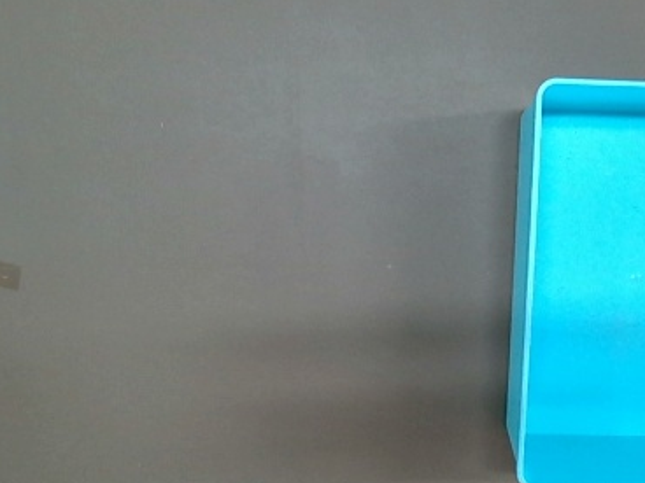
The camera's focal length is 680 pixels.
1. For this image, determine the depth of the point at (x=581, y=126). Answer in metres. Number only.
0.588
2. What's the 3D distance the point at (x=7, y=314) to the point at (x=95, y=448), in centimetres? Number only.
14.8
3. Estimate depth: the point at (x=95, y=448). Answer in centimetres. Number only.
64.4
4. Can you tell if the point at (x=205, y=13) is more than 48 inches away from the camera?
No
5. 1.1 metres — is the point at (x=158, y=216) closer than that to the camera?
Yes
